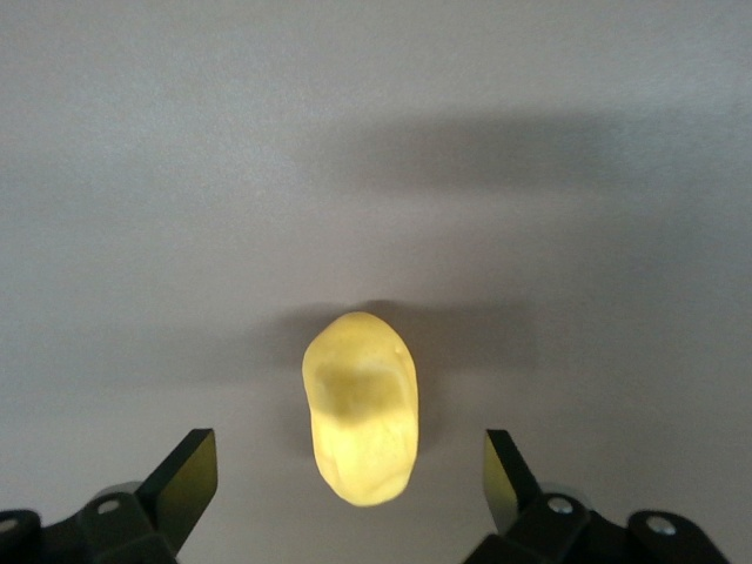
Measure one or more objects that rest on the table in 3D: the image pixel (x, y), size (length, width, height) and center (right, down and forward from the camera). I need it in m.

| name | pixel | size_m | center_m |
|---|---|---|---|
| yellow potato | [360, 375] | [0.074, 0.044, 0.051] | [-0.004, 0.049, 0.199] |

